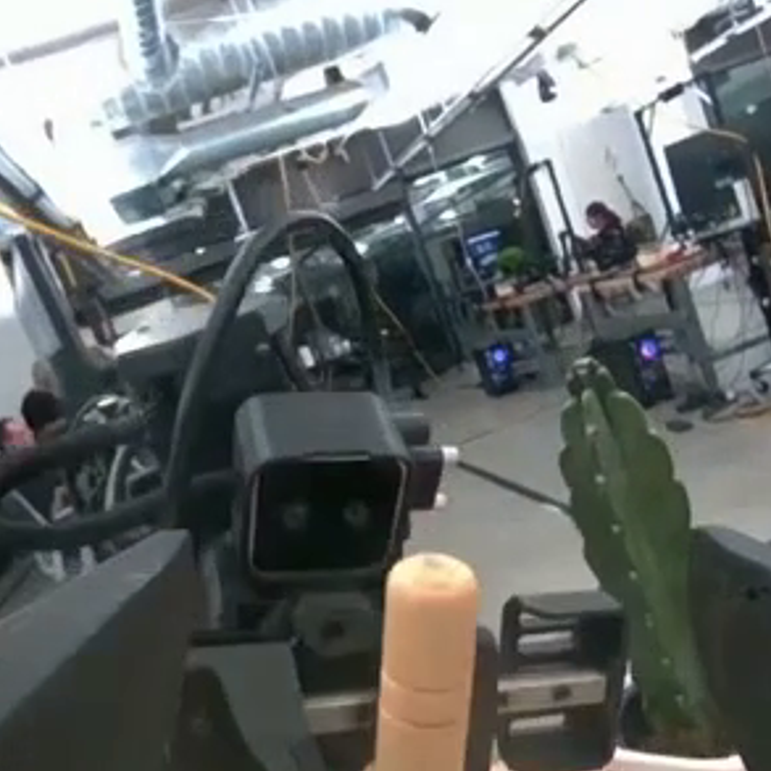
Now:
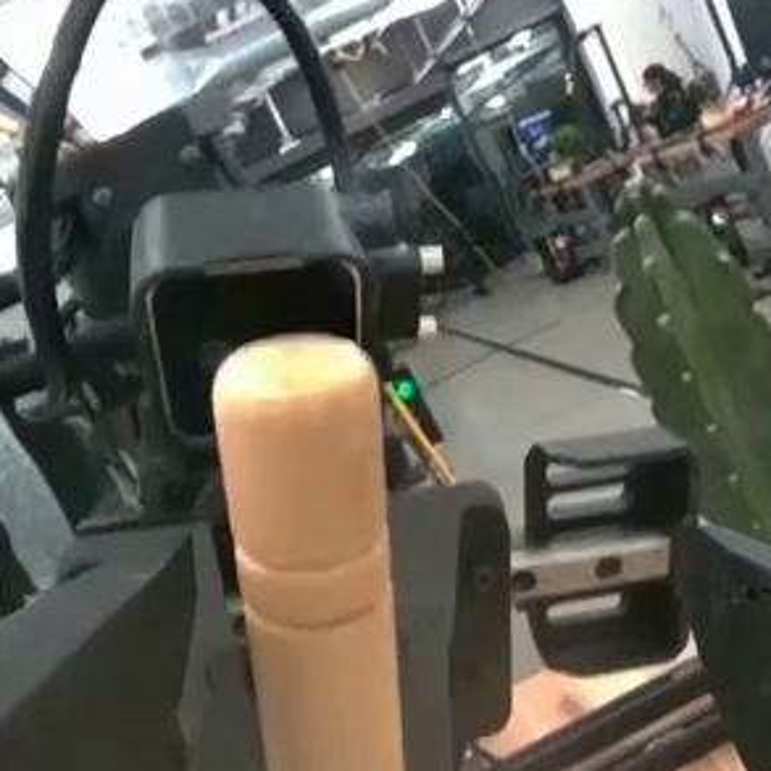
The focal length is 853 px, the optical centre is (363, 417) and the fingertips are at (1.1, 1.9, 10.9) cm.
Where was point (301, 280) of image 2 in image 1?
[363, 466]
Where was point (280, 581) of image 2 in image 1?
[412, 697]
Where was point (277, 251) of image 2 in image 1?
[354, 450]
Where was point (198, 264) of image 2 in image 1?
[298, 455]
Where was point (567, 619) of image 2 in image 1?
[523, 731]
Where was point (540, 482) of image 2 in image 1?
[514, 625]
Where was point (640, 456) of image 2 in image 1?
[588, 612]
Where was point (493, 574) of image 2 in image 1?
[487, 694]
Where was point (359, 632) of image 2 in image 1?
[448, 733]
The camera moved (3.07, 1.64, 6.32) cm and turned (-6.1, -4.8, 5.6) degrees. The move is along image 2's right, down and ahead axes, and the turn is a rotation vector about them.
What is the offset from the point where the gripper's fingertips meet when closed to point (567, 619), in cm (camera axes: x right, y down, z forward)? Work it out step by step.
Match in image 1: (523, 731)
Lens distortion: small
With the camera's turn undone = (523, 731) rotated by (6.1, 4.8, -5.6) degrees = (617, 617)
Disparity in x = 617 - 567 = 50 px
Pixels from centre = 617 - 363 = 254 px
Depth = (focal length · move right - pixels from centre · move ahead) / disparity = (853 · 3.07 - 254 · 6.32) / 50 = (2618.71 - 1605.28) / 50 = 1013.43 / 50 = 20.3 cm
Right of the camera = (x - centre x) · depth / focal length = (567 - 363) · 20.3 / 853 = 4.9 cm
Down from the camera = (y - centre y) · depth / focal length = (619 - 417) · 20.3 / 853 = 4.8 cm
From the fingertips = (right, down, depth) - fingertips = (4.9, 4.8, 20.3) - (1.1, 1.9, 10.9) = (3.8, 2.9, 9.4) cm
Is that point where the fingertips would close? no
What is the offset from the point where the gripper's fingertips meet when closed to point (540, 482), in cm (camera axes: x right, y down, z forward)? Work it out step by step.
Match in image 1: (514, 625)
Lens distortion: small
With the camera's turn undone = (514, 625) rotated by (6.1, 4.8, -5.6) degrees = (601, 515)
Disparity in x = 601 - 540 = 61 px
Pixels from centre = 601 - 363 = 238 px
Depth = (focal length · move right - pixels from centre · move ahead) / disparity = (853 · 3.07 - 238 · 6.32) / 61 = (2618.71 - 1504.16) / 61 = 1114.55 / 61 = 18.3 cm
Right of the camera = (x - centre x) · depth / focal length = (540 - 363) · 18.3 / 853 = 3.8 cm
Down from the camera = (y - centre y) · depth / focal length = (482 - 417) · 18.3 / 853 = 1.4 cm
From the fingertips = (right, down, depth) - fingertips = (3.8, 1.4, 18.3) - (1.1, 1.9, 10.9) = (2.7, -0.5, 7.4) cm
Is that point where the fingertips would close? no
